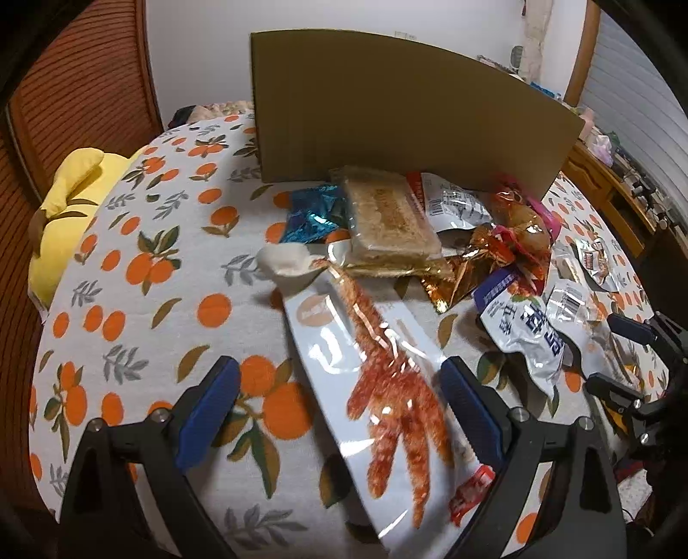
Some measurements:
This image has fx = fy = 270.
Of the two, the surface at (184, 102) and the surface at (172, 305), the farther is the surface at (184, 102).
Of the surface at (332, 427) and the surface at (333, 307), the more distant from the viewpoint is the surface at (333, 307).
The real-world distance between the surface at (179, 442) and the surface at (414, 273) is approximately 131 mm.
Measured from the camera, the surface at (414, 273) is 140 mm away.
Of the surface at (179, 442) and the surface at (117, 292), the one sitting further away is the surface at (117, 292).
